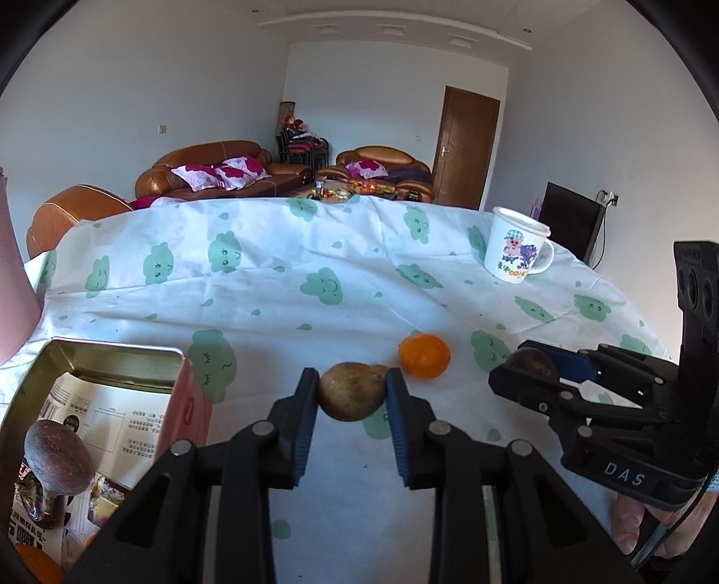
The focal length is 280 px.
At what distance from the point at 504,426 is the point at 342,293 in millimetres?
203

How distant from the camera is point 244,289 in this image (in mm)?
276

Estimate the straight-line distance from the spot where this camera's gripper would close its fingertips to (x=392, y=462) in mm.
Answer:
65

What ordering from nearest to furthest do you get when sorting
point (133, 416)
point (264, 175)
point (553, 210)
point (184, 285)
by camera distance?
point (133, 416) → point (184, 285) → point (553, 210) → point (264, 175)

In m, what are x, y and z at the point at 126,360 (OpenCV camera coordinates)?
(-0.155, 0.036, 0.139)

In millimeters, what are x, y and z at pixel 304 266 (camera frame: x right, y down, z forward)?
(-57, -50, 328)

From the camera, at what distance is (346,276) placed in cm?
31.3

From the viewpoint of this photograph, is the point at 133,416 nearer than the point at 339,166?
Yes

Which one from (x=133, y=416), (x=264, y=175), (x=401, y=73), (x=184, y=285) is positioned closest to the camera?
(x=133, y=416)

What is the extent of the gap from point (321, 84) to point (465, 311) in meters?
4.776

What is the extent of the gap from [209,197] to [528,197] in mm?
3207

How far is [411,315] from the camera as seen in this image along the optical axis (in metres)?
0.267

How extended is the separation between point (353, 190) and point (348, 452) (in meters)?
2.178

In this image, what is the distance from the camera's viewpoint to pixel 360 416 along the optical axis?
105 mm

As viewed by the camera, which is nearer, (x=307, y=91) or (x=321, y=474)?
(x=321, y=474)

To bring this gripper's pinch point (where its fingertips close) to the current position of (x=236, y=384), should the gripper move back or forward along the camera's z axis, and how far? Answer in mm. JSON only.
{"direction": "forward", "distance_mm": 47}

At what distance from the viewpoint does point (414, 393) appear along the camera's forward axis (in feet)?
0.626

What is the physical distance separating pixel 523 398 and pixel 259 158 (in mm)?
3753

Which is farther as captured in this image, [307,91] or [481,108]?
[307,91]

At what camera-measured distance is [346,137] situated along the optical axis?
3.778m

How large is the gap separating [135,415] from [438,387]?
0.225m

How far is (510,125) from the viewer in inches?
109.73

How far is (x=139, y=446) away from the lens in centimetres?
11.9

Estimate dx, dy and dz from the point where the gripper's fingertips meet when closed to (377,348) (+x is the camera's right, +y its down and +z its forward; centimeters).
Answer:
(2.1, 0.0, 9.5)

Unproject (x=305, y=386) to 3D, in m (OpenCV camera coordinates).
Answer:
(-0.018, 0.031, 0.102)

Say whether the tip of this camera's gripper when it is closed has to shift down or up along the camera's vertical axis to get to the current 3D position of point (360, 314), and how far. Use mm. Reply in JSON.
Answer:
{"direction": "up", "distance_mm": 28}

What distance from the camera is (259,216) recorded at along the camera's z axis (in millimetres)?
336
